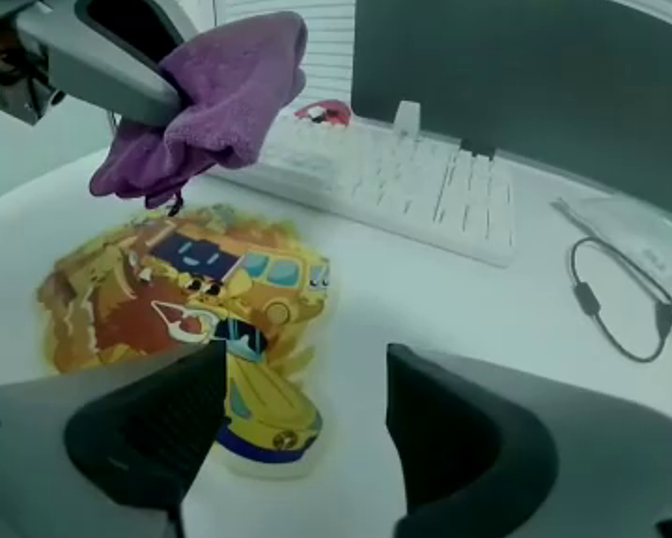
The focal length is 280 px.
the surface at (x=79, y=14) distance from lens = 64 mm
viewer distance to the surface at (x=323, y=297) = 190 mm
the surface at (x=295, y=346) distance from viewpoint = 163 mm
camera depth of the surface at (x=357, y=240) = 234 mm
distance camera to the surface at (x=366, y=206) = 236 mm
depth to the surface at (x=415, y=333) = 177 mm
